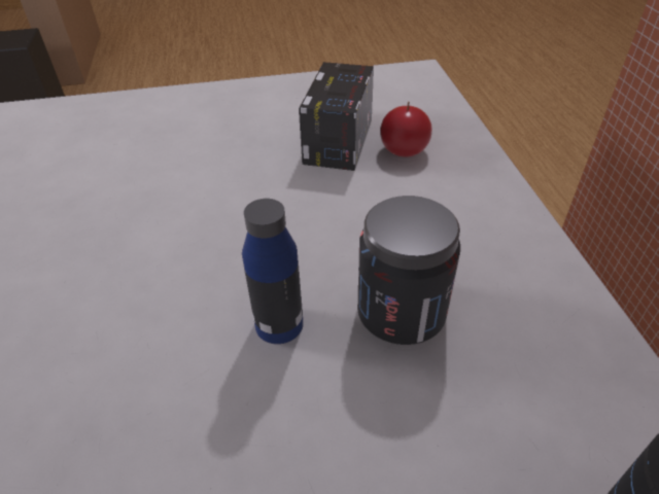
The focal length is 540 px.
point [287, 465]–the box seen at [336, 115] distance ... 37 cm
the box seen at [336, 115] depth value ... 60 cm
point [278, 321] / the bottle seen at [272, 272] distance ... 6 cm
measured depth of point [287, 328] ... 45 cm
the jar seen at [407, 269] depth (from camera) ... 40 cm
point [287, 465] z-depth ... 39 cm
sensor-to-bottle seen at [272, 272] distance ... 40 cm
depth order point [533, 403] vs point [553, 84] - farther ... point [553, 84]
